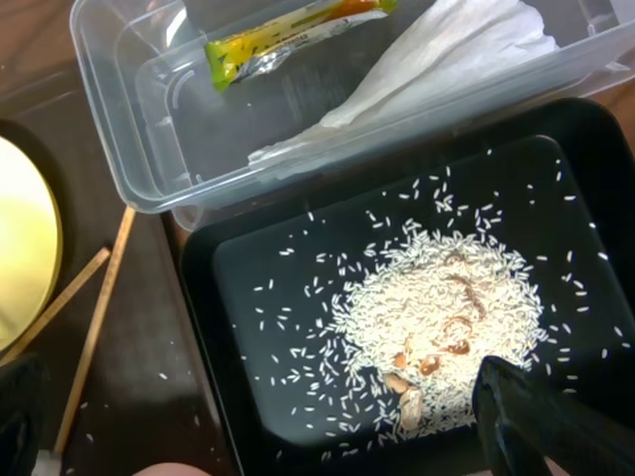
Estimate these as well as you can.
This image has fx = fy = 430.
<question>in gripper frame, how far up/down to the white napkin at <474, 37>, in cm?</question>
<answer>up by 7.4 cm</answer>
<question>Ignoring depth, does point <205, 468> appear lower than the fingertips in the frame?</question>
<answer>yes</answer>
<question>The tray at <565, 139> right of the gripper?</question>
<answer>yes</answer>
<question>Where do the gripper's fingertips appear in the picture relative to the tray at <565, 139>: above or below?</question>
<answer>below</answer>
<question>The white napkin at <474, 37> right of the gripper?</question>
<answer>yes</answer>
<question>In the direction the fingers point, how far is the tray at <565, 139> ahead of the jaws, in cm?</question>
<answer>about 20.4 cm</answer>
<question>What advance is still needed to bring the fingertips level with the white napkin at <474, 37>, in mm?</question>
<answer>about 234 mm</answer>
